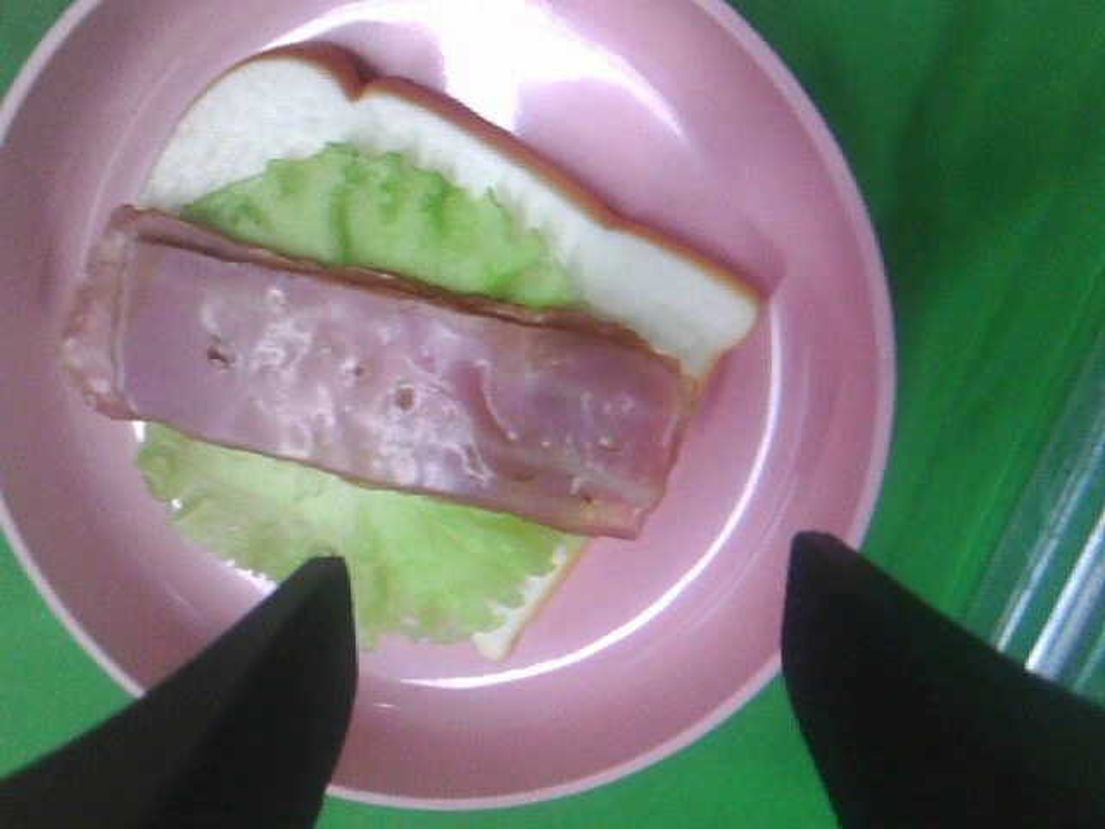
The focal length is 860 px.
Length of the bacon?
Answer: Roughly 0.140 meters.
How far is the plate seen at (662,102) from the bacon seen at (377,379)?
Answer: Roughly 0.087 meters.
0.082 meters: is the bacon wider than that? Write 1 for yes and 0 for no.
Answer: 0
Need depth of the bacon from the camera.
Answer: Roughly 0.190 meters.
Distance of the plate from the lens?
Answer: Roughly 0.189 meters.
